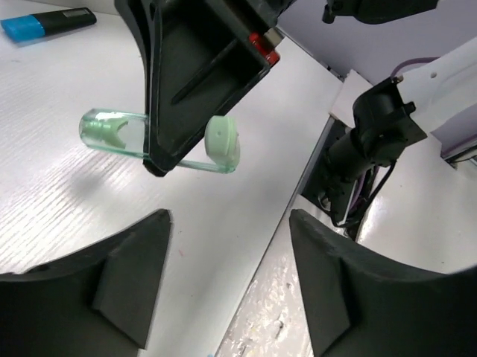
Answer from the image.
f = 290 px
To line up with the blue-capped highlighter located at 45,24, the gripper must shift left.
